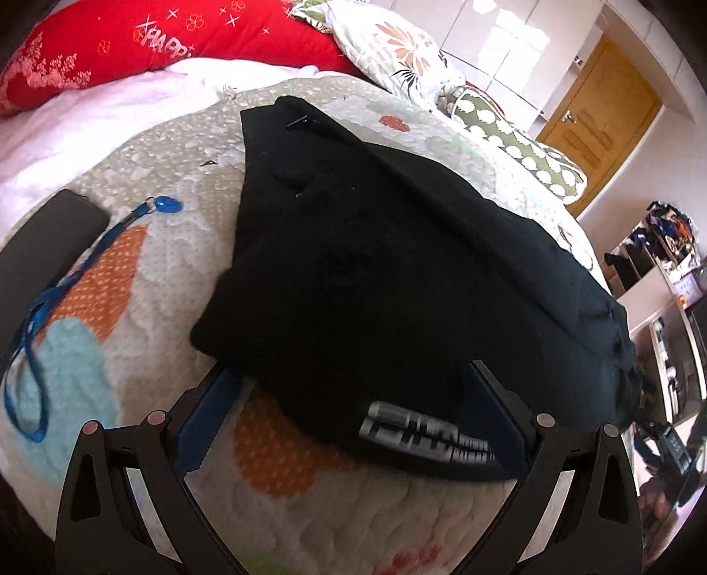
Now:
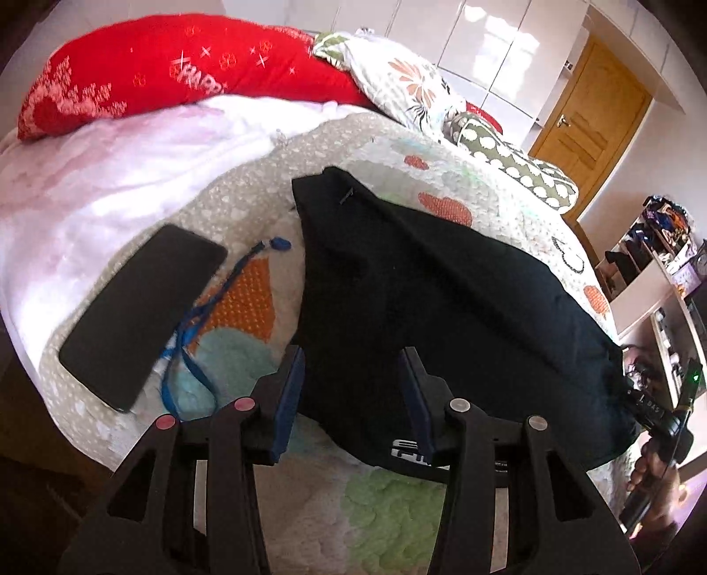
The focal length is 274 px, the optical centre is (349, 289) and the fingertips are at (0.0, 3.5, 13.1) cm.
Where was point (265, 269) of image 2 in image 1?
[140, 238]
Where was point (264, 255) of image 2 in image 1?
[146, 221]
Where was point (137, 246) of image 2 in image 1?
[29, 216]
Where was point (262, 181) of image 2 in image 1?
[185, 135]
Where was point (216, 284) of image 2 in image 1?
[84, 259]
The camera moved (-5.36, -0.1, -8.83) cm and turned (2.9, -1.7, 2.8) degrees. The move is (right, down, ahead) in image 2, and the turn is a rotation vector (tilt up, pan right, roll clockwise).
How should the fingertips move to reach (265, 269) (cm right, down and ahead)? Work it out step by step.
Match in image 1: (140, 238)
Lens distortion: too large to triangulate
Depth ≈ 21.8 cm
Right of the camera ≈ -7.0 cm
Down from the camera ≈ -1.7 cm
Offset = (right, down, depth) - fingertips = (-7.0, -1.7, 21.8) - (0.0, 3.5, 13.1) = (-7.0, -5.2, 8.7) cm
Between the fingers? no
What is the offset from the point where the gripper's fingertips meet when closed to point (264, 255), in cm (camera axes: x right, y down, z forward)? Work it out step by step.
Match in image 1: (146, 221)
Lens distortion: too large to triangulate
Depth ≈ 22.8 cm
Right of the camera ≈ -7.4 cm
Down from the camera ≈ -2.9 cm
Offset = (right, down, depth) - fingertips = (-7.4, -2.9, 22.8) - (0.0, 3.5, 13.1) = (-7.4, -6.4, 9.7) cm
Between the fingers? no
